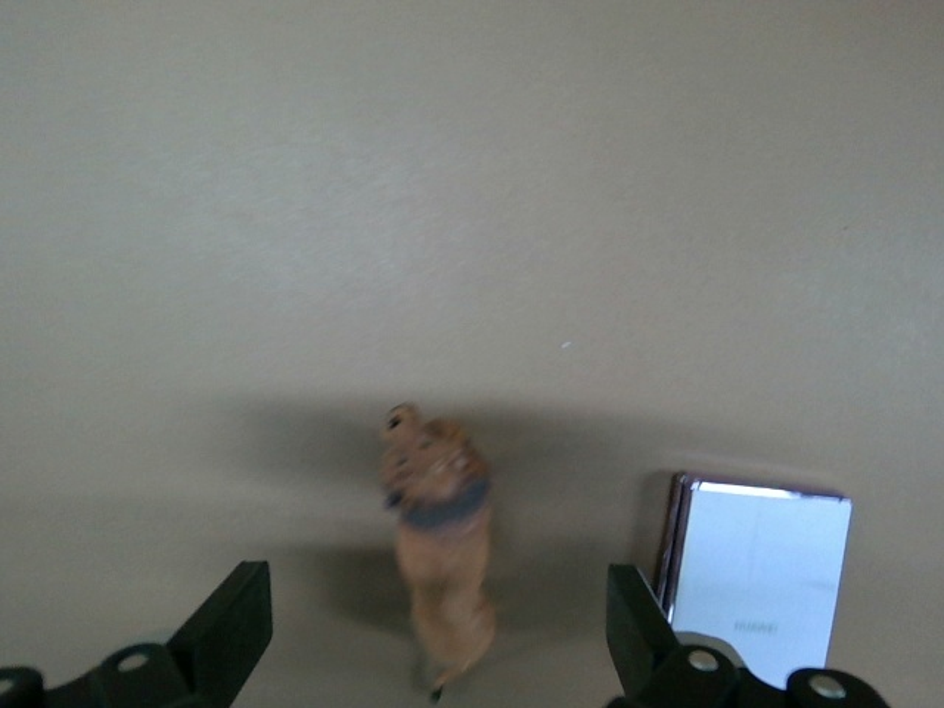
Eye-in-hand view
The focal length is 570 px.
Operator: Tell me whether the lion statue at column 435, row 539 is above or below the gripper axis in the wrist view, and how far. (Unit: millimetres)
Robot: up: 2 millimeters
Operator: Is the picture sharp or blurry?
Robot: It is somewhat soft and blurry, especially around the animal figure.
Operator: What forward advance puts the fingertips level with the lion statue at column 435, row 539? (Unit: millimetres)
Robot: around 22 millimeters
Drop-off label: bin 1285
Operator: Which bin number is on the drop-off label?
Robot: Bin 1285
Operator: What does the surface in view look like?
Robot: It is a plain, smooth, greyish-beige surface with a slight sheen.
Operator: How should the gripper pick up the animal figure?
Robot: Gently, by the sides of its body
